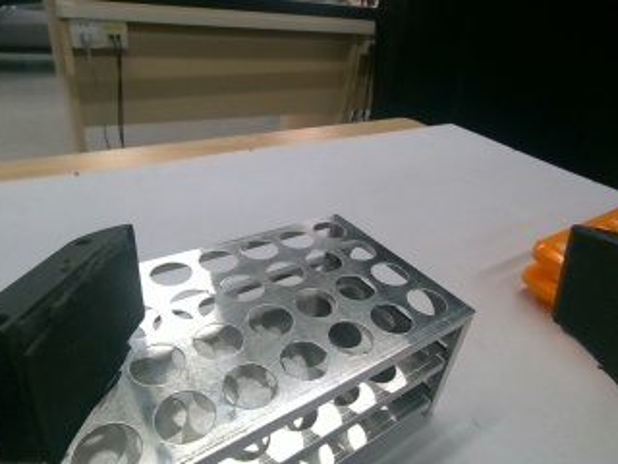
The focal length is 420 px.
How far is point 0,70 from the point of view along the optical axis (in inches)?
128.89

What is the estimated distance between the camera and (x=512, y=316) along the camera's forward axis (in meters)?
0.309

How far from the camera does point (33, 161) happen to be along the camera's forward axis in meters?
0.477

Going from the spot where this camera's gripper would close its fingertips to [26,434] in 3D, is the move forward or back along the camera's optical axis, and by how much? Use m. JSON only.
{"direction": "back", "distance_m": 0.055}

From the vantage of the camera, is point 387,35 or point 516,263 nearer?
point 516,263

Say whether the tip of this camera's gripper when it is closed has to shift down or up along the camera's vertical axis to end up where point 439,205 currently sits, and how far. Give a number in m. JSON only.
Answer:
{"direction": "up", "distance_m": 0.034}

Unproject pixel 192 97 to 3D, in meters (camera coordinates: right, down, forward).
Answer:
(-0.457, -0.524, 1.620)

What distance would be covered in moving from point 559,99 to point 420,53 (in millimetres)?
504

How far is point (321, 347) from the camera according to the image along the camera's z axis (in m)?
0.161

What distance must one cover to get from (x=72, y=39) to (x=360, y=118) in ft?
3.633

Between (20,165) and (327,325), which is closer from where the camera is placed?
(327,325)

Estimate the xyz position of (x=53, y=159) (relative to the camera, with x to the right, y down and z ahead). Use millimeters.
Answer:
(-301, -85, 483)

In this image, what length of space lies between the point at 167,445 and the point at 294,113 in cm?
188.7

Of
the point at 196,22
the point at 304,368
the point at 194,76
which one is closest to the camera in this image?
the point at 304,368

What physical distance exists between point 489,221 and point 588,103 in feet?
3.078

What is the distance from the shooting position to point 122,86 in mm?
1462

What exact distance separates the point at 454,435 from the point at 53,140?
2.495m

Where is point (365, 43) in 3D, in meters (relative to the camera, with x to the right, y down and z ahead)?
(0.252, -0.837, 1.857)

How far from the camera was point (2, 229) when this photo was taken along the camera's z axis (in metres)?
0.322

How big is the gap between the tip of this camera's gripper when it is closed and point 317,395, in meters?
0.060

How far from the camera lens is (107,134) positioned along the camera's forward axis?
1.528 meters

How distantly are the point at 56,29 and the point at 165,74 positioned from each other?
0.355 m

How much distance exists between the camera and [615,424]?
23.6 centimetres

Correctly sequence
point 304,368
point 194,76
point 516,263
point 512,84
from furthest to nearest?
1. point 194,76
2. point 512,84
3. point 516,263
4. point 304,368

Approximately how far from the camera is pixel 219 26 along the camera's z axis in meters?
1.489

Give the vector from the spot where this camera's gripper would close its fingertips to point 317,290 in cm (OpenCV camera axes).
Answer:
(-0.5, 2.0, 7.7)

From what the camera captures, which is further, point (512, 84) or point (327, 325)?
point (512, 84)
